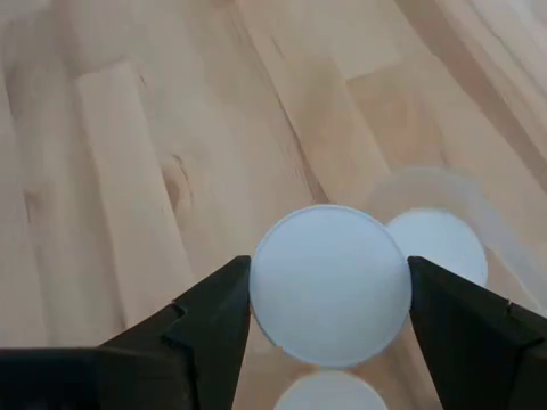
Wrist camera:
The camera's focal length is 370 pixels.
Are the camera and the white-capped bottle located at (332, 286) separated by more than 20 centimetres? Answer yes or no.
no

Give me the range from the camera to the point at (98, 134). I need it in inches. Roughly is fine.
10 inches or so.

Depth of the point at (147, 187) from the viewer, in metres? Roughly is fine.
Its depth is about 0.25 metres.

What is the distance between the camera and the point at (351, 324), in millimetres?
Close to 96 millimetres.

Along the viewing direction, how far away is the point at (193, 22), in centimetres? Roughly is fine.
About 29 centimetres from the camera.

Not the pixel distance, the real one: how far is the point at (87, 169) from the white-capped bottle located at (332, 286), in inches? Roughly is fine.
The distance is about 8 inches.

